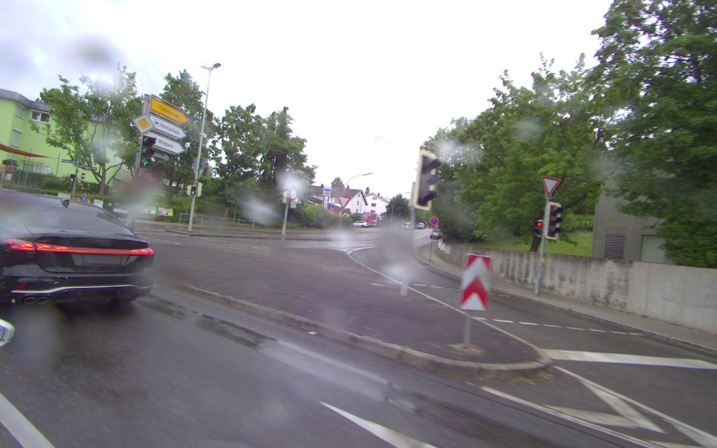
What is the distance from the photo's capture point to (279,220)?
5084 cm

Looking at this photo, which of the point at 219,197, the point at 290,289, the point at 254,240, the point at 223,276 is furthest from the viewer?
the point at 219,197

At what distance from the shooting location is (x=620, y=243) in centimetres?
2260

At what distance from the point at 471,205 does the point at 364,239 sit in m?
23.5

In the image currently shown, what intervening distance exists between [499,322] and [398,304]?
233 centimetres

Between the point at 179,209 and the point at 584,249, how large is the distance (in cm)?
4065

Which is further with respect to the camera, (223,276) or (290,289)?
(223,276)

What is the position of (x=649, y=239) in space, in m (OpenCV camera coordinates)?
(16.53, 0.28, 21.03)

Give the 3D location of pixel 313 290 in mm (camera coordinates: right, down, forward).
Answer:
(-1054, 1219, 8275)

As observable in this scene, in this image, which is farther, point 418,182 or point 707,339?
point 707,339

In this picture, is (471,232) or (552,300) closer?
(552,300)

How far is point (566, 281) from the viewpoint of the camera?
15.0m

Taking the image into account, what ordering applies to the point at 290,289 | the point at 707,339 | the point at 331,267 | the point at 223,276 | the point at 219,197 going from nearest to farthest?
1. the point at 290,289
2. the point at 223,276
3. the point at 707,339
4. the point at 331,267
5. the point at 219,197

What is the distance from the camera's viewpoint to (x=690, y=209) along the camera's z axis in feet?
38.9

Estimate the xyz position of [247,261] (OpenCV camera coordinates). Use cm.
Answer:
(-374, 88, 1217)

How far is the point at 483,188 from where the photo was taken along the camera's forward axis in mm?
24094

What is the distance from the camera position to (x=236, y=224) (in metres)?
41.8

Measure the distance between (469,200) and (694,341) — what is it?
15.4m

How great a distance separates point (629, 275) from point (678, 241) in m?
1.80

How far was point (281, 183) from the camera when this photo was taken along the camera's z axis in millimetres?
48017

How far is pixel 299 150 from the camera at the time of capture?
4527 centimetres

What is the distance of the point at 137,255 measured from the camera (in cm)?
463

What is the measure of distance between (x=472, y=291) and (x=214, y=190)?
43134 millimetres
